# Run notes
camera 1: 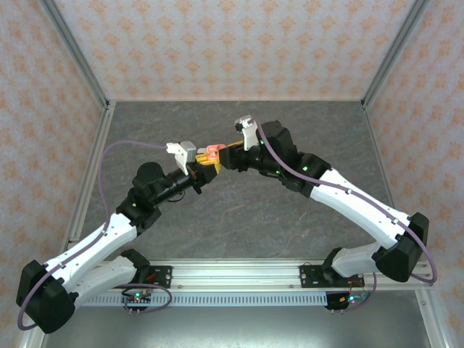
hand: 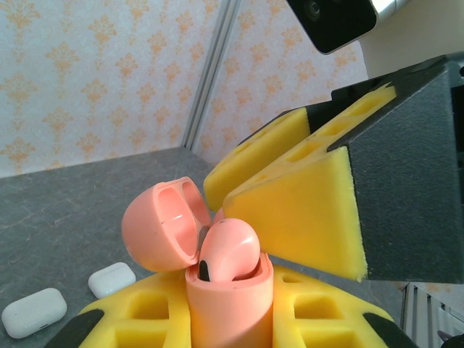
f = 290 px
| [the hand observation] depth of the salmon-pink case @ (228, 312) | 59 mm |
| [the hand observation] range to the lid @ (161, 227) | 60 mm |
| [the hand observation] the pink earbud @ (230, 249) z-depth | 65 mm |
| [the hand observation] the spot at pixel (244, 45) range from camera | 785 mm |
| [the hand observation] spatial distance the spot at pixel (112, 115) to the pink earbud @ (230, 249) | 691 mm |
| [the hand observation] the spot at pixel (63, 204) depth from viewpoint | 516 mm |
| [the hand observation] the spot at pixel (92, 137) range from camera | 663 mm |
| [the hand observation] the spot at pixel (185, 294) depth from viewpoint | 68 mm |
